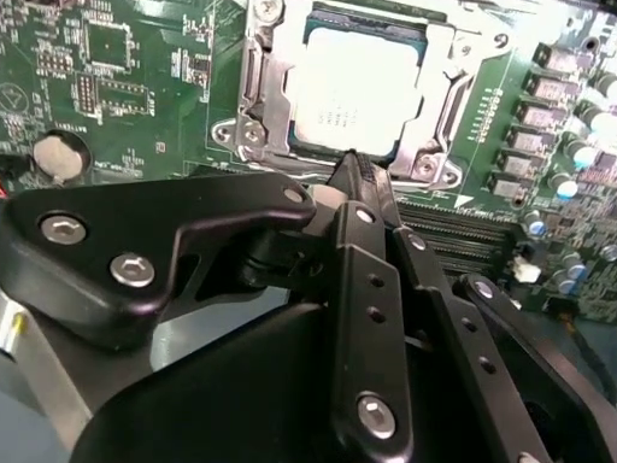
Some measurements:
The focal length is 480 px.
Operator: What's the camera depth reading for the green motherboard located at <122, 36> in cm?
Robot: 17
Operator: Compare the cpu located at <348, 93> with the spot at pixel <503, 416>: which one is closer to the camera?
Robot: spot at pixel <503, 416>
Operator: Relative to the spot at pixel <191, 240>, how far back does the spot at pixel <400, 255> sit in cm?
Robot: 3
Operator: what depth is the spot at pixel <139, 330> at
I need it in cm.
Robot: 7
